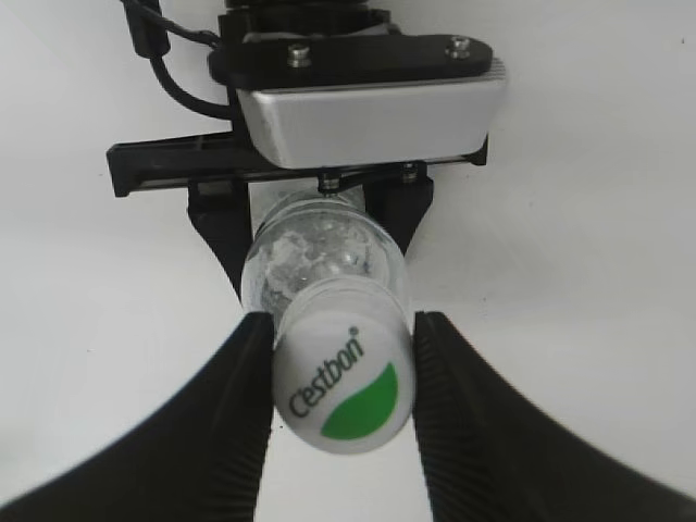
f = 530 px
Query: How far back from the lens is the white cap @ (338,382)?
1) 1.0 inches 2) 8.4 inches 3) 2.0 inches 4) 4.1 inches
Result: 4
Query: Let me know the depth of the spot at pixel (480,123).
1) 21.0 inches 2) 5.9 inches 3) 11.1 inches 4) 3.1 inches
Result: 2
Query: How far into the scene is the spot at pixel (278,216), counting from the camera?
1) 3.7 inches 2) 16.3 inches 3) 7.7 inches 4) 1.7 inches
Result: 3
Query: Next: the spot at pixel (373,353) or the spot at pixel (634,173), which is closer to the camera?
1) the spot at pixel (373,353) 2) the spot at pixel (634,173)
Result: 1
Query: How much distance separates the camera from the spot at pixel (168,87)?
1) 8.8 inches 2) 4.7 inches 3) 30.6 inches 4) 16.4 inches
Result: 1
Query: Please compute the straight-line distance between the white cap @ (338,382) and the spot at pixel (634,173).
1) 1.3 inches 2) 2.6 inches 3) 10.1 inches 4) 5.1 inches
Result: 3
